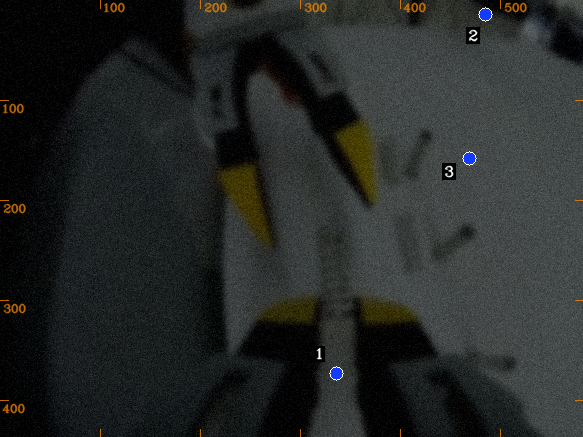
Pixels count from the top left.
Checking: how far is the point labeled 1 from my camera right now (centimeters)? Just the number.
16.9

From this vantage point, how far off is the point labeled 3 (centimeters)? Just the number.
22.8

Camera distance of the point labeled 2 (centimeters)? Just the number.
190.9

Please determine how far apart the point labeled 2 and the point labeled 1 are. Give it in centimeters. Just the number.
455.6

